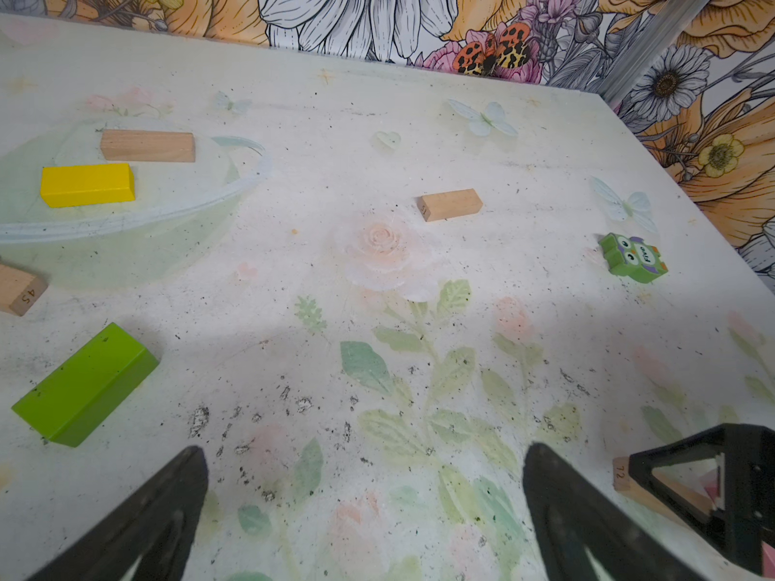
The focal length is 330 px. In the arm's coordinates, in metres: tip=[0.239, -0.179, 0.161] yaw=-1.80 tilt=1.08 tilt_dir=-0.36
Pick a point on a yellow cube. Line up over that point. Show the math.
Yellow cube: pixel (77, 184)
Spot straight below the gripper: (310, 497)
Offset right in the image ≈ -0.212 m
Offset up in the image ≈ 0.203 m
Image right, in the arm's axes = (cos(yaw), sin(yaw)) = (cos(-1.80), sin(-1.80)) = (-0.227, -0.974)
Image up, in the arm's axes = (-sin(yaw), cos(yaw)) = (0.974, -0.227)
Move = offset right · image right + offset up · image up = -0.212 · (-0.227, -0.974) + 0.203 · (0.974, -0.227) = (0.246, 0.160) m
Target = tip + move = (0.239, -0.179) + (0.246, 0.160) = (0.485, -0.019) m
Distance to move = √(0.246² + 0.160²) = 0.293 m
Already lined up (within 0.02 m)? 0.293 ≥ 0.02, so no
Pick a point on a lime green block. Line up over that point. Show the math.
Lime green block: pixel (64, 408)
Spot straight below the gripper: (310, 497)
Offset right in the image ≈ -0.142 m
Offset up in the image ≈ 0.038 m
Image right, in the arm's axes = (cos(yaw), sin(yaw)) = (cos(-1.80), sin(-1.80)) = (-0.227, -0.974)
Image up, in the arm's axes = (-sin(yaw), cos(yaw)) = (0.974, -0.227)
Move = offset right · image right + offset up · image up = -0.142 · (-0.227, -0.974) + 0.038 · (0.974, -0.227) = (0.069, 0.130) m
Target = tip + move = (0.239, -0.179) + (0.069, 0.130) = (0.308, -0.049) m
Distance to move = √(0.069² + 0.130²) = 0.147 m
Already lined up (within 0.02 m)? 0.147 ≥ 0.02, so no
